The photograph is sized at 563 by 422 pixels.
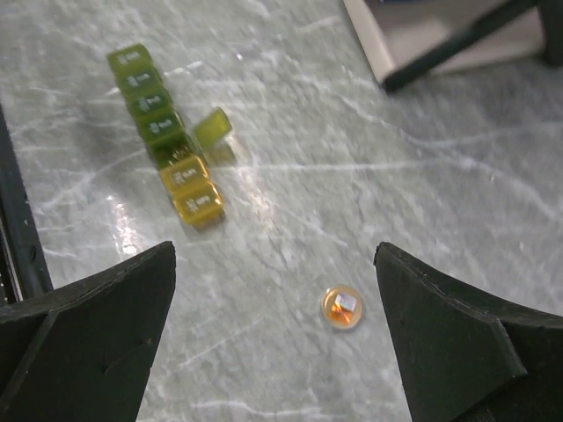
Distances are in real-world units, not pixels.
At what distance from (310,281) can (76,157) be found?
265mm

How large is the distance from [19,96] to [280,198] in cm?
29.8

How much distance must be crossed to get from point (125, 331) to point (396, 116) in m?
0.361

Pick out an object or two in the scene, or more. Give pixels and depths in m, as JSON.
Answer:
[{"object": "grey marbled table", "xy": [422, 202], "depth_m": 0.361}]

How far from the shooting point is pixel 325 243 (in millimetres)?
341

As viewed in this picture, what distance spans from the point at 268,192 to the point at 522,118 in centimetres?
31.2

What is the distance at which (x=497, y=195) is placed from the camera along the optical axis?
0.370m

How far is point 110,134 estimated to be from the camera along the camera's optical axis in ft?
1.177

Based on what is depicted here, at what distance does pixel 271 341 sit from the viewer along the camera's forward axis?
31.1 centimetres

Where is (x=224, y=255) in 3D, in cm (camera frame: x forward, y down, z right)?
(33.1, 4.4, -6.0)

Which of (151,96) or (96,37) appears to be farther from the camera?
(96,37)

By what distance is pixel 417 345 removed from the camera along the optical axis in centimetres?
10.5

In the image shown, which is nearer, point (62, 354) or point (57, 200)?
point (62, 354)

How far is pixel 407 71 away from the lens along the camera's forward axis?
0.369 m

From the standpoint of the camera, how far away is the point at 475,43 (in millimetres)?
342

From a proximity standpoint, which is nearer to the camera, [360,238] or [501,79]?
[360,238]

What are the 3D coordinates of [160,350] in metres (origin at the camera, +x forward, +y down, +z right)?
(0.303, 0.124, -0.112)

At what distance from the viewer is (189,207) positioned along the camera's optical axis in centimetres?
31.5
